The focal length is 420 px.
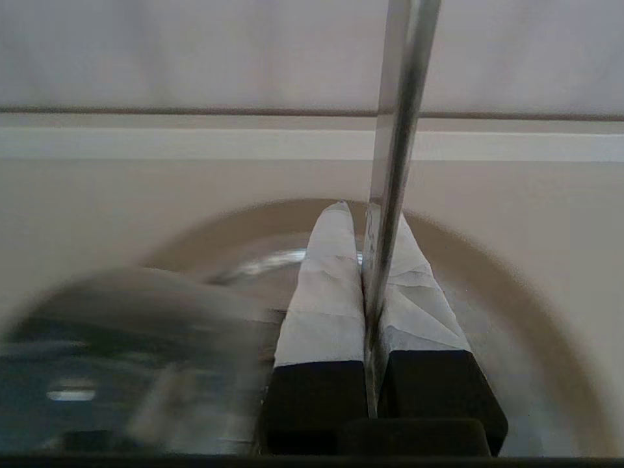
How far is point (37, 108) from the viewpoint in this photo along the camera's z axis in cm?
31.6

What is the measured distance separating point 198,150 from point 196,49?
73mm

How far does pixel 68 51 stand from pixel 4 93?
0.068m

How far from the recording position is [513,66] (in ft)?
0.959

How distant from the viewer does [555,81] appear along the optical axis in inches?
11.91

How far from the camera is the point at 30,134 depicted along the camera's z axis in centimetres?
31.1

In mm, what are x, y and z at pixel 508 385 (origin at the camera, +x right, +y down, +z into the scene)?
(116, 89, 245)

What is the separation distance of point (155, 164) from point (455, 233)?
230 mm

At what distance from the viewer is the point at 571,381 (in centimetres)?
24.6

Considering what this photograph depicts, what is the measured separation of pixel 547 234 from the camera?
0.990ft

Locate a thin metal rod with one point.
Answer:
[389, 215]

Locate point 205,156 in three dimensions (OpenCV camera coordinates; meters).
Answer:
(-0.082, -0.059, 0.327)

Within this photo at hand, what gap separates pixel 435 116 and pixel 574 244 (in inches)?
5.48

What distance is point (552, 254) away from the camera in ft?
0.963

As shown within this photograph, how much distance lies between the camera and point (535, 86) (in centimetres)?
30.7
